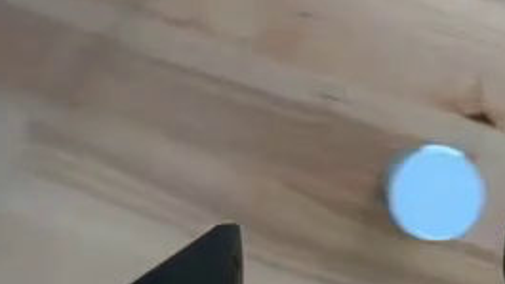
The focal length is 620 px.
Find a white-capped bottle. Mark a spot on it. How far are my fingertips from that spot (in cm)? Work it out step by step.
Where the fingertips would meet: at (386, 248), depth ≈ 10.9 cm
White-capped bottle: at (437, 195), depth ≈ 18.1 cm
Ahead = object depth - fingertip depth = 18.1 - 10.9 = 7.2 cm
Right of the fingertips ≈ 2.2 cm
Down from the fingertips ≈ -0.3 cm
Distance = √(ahead² + right² + down²) = √(7.2² + 2.2² + (-0.3)²) = 7.5 cm
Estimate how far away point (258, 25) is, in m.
0.247
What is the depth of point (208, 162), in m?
0.248
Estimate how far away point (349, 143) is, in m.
0.248
